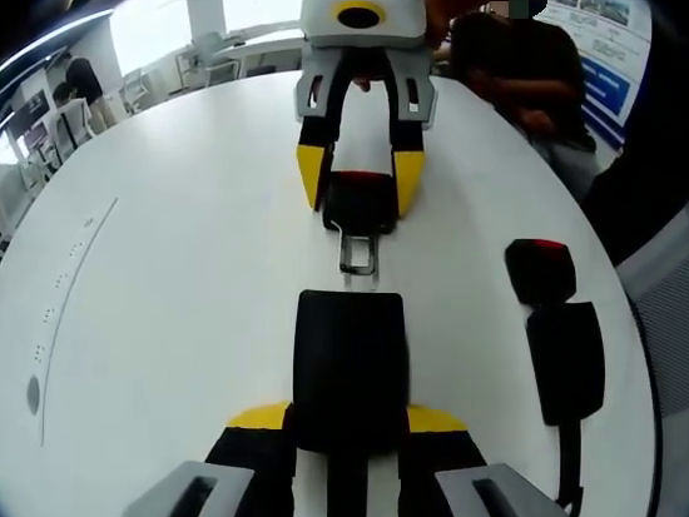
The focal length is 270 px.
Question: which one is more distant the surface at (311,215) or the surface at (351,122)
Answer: the surface at (351,122)

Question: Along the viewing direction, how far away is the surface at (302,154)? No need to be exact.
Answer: ~18 centimetres

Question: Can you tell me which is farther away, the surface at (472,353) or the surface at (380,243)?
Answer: the surface at (380,243)

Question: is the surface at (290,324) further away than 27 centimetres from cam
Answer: no

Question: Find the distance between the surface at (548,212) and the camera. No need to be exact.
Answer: ~21 centimetres

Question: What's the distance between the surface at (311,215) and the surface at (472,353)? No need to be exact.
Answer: ~15 centimetres

